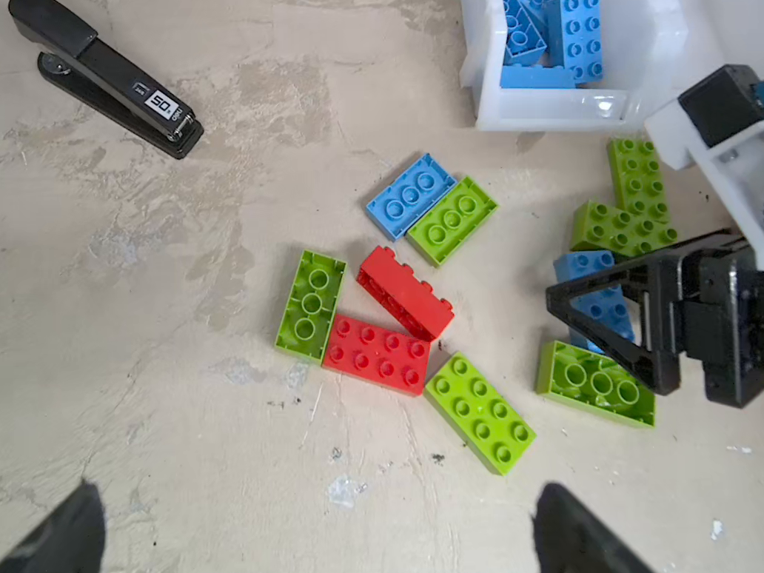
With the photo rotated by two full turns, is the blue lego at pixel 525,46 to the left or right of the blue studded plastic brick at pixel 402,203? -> right
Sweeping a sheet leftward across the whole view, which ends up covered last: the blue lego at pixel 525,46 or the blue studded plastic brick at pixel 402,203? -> the blue studded plastic brick
